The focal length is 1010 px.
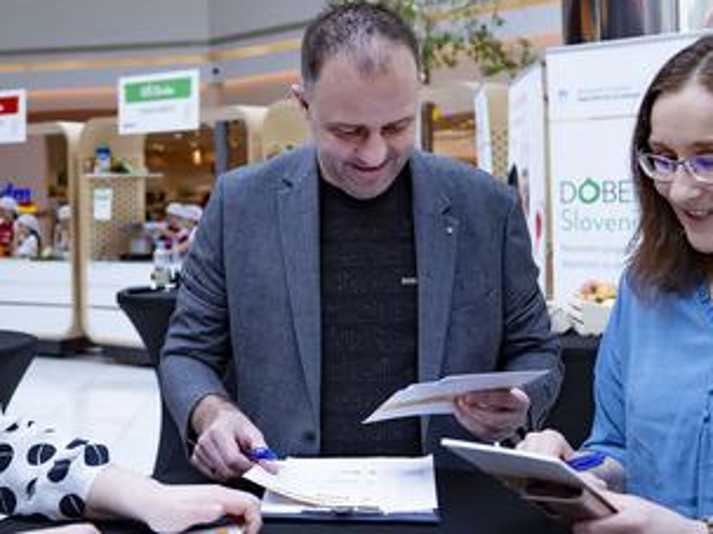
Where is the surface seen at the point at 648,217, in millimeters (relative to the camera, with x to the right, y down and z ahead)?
(422, -73, 1534)

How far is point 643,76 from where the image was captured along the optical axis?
3757 millimetres

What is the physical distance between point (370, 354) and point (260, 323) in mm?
224

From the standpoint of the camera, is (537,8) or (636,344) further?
(537,8)

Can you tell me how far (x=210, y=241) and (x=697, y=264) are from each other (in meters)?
0.99

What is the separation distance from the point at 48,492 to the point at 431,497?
0.54 metres

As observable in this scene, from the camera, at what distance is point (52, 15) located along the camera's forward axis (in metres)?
16.3

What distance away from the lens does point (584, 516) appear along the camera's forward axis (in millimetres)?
1132

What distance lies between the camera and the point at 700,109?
135 centimetres

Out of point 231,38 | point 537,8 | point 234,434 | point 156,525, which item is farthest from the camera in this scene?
point 231,38

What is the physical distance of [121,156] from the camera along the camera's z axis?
9.47 metres

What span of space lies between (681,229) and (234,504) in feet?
2.45

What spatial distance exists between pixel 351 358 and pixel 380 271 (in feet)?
0.59

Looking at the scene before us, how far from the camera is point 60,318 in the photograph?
30.8ft

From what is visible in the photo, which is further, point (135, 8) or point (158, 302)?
point (135, 8)

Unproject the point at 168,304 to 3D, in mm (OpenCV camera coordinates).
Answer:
(-771, 154, 4097)

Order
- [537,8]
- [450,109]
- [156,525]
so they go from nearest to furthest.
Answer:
1. [156,525]
2. [450,109]
3. [537,8]

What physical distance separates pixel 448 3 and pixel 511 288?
621 cm

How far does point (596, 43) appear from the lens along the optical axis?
389 centimetres

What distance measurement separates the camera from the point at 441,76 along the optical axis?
1526 cm

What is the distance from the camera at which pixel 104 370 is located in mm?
8575

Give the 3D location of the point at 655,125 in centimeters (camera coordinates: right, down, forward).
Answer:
(40, -19, 141)

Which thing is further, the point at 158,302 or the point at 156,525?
the point at 158,302
